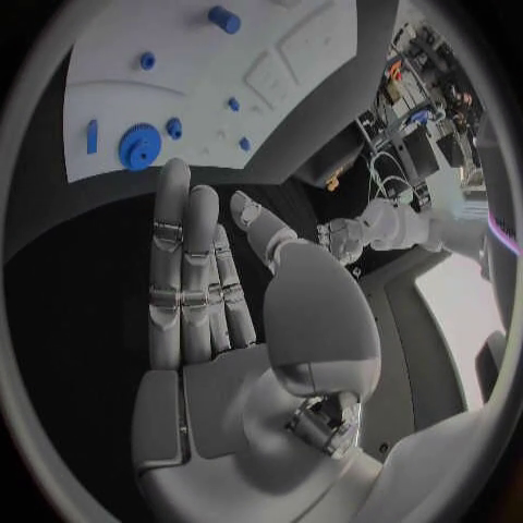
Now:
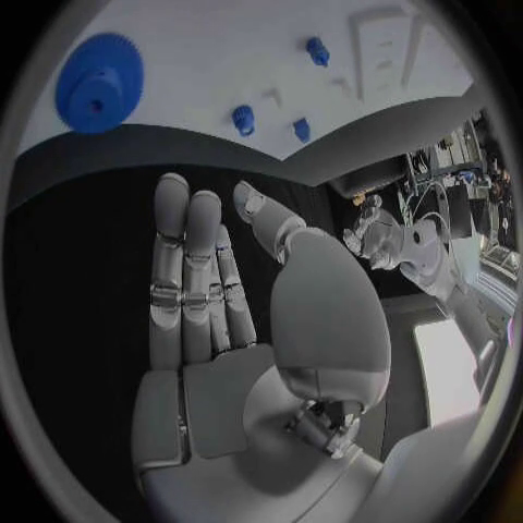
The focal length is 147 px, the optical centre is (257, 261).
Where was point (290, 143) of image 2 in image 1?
[242, 155]
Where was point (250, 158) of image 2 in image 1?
[219, 175]
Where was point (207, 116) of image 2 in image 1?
[188, 155]
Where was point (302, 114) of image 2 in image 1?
[242, 135]
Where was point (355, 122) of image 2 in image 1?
[284, 122]
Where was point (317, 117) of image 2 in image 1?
[253, 132]
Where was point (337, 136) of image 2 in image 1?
[276, 137]
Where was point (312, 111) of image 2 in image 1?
[247, 131]
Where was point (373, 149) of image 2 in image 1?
[314, 134]
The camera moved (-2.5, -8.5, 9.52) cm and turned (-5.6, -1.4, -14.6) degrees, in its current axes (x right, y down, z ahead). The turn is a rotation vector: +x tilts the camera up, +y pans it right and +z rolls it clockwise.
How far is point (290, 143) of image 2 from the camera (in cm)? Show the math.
Match in image 1: (242, 155)
Lens distortion: too large to triangulate
Estimated depth ~ 21.3 cm
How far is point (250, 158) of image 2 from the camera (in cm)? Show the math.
Match in image 1: (219, 175)
Lens distortion: too large to triangulate
Estimated depth ~ 23.7 cm
